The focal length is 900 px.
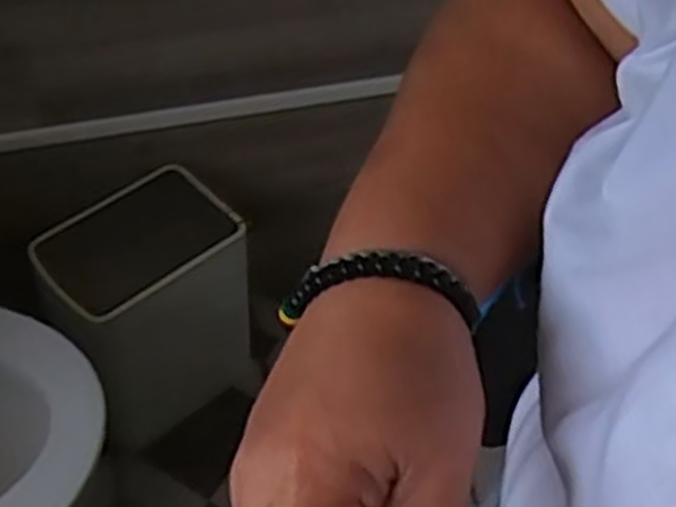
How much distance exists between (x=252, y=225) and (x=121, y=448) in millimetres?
361

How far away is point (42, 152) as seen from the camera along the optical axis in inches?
44.00

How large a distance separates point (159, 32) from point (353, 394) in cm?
89.6

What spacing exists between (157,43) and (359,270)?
34.06 inches

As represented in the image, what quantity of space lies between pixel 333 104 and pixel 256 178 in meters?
0.15

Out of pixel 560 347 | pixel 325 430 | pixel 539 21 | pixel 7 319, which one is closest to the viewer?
pixel 325 430

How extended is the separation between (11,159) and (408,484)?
39.22 inches

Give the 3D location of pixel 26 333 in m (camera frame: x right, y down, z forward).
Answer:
(-0.317, 0.081, 0.900)

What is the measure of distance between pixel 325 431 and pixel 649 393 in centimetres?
7.8

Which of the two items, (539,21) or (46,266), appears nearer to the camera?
(539,21)

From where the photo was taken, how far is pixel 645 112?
258 millimetres

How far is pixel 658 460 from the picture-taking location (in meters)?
0.20

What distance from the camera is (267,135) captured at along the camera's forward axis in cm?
119.8

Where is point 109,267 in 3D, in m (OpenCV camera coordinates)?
(-0.271, 0.017, 1.053)

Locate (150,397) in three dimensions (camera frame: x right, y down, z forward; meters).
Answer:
(-0.252, 0.193, 1.197)

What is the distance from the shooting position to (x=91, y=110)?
43.30 inches

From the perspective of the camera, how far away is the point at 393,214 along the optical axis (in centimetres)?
28.9

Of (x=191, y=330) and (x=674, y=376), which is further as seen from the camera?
(x=191, y=330)

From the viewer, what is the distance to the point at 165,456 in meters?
1.25

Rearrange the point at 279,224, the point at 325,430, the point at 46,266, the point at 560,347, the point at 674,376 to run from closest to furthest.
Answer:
the point at 674,376 < the point at 325,430 < the point at 560,347 < the point at 46,266 < the point at 279,224

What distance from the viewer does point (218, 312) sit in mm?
1204

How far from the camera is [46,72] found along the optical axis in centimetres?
104.1

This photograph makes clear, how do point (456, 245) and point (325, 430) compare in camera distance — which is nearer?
point (325, 430)
